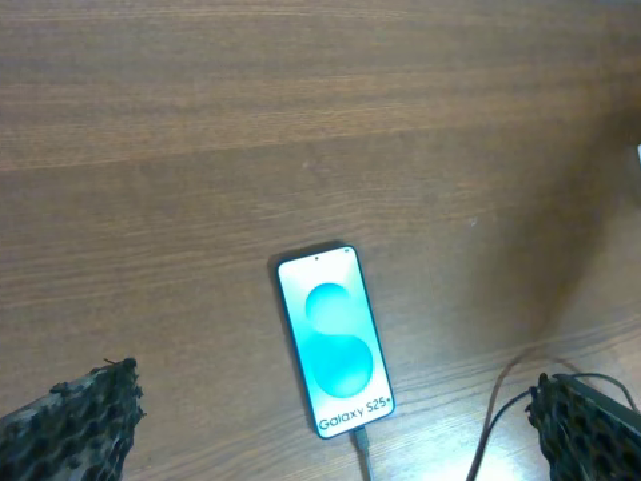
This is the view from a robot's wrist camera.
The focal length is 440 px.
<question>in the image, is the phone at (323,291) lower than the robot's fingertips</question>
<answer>No.</answer>
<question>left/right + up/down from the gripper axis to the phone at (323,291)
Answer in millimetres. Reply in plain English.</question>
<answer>In gripper coordinates, pointing the fingers straight at the phone at (323,291) calls for a shift of 17 mm left and 137 mm down.</answer>
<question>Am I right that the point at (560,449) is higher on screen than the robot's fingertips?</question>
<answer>No.</answer>
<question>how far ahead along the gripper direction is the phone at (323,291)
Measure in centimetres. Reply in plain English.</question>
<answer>Along the gripper's pointing direction, the phone at (323,291) lies ahead of the fingertips by 25.5 cm.</answer>
